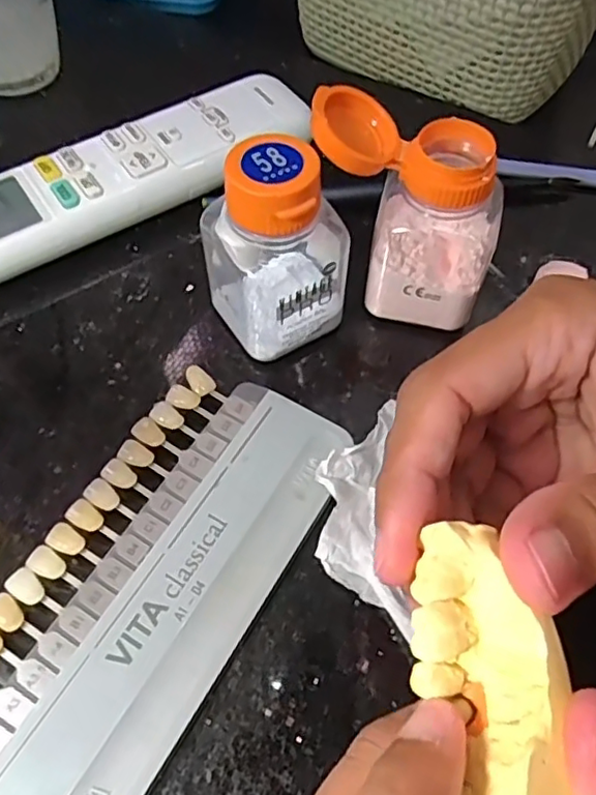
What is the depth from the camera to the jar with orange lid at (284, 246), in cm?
21.4
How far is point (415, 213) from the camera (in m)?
0.206
